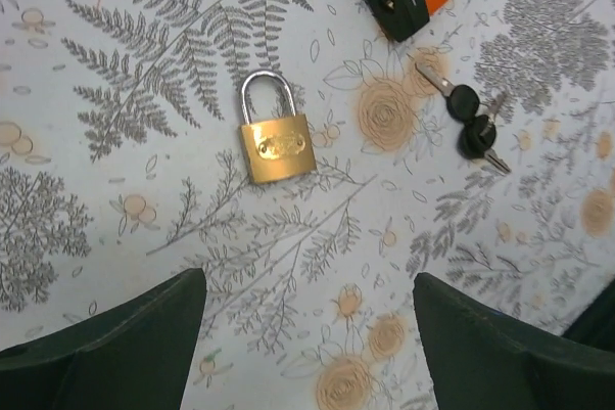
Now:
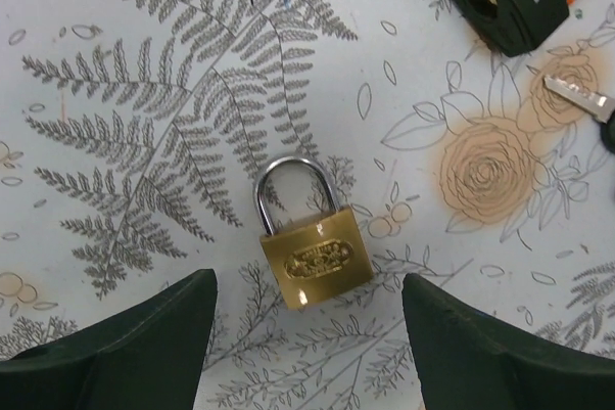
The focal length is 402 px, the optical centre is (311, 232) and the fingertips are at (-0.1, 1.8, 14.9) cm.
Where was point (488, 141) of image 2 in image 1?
[386, 95]
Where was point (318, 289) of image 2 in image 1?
[278, 169]
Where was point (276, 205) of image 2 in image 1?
[250, 108]
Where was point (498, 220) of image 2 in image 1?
[392, 149]
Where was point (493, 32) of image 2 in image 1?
[390, 24]
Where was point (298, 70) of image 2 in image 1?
[275, 20]
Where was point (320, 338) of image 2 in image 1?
[271, 223]
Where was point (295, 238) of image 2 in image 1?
[266, 127]
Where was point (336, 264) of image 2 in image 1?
[293, 151]
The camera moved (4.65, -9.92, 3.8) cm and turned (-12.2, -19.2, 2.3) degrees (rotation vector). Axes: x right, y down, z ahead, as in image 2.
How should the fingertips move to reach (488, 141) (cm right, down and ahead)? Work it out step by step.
In image 1: (386, 95)
Lens distortion: small
Without the rotation = (386, 95) rotated by (12.2, 19.2, -2.3) degrees = (551, -46)
Shift in y = -46 - 141 = -187 px
Pixels from centre = -46 - 232 = -278 px
Depth = (focal length * move down - pixels from centre * move ahead) / shift = (402 * (-9.92) - (-278) * 3.8) / (-187) = (-3987.84 - (-1056.4)) / (-187) = -2931.44 / (-187) = 15.7 cm
Right of the camera = (x - centre x) * depth / focal length = (488 - 311) * 15.7 / 402 = 6.9 cm
Down from the camera = (y - centre y) * depth / focal length = (141 - 232) * 15.7 / 402 = -3.6 cm
Offset = (right, down, depth) - fingertips = (6.9, -3.6, 15.7) - (-0.1, 1.8, 14.9) = (7.0, -5.4, 0.8) cm
If I closed now, would that point be between the fingertips? no
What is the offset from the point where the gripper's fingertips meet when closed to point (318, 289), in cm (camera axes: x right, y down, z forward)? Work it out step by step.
In image 1: (278, 169)
Lens distortion: small
Without the rotation = (278, 169) rotated by (12.2, 19.2, -2.3) degrees = (413, 71)
Shift in y = 71 - 289 = -218 px
Pixels from centre = 71 - 232 = -161 px
Depth = (focal length * move down - pixels from centre * move ahead) / shift = (402 * (-9.92) - (-161) * 3.8) / (-218) = (-3987.84 - (-611.8)) / (-218) = -3376.04 / (-218) = 15.5 cm
Right of the camera = (x - centre x) * depth / focal length = (318 - 311) * 15.5 / 402 = 0.3 cm
Down from the camera = (y - centre y) * depth / focal length = (289 - 232) * 15.5 / 402 = 2.2 cm
Offset = (right, down, depth) - fingertips = (0.3, 2.2, 15.5) - (-0.1, 1.8, 14.9) = (0.4, 0.4, 0.6) cm
If I closed now, would that point be between the fingertips? yes
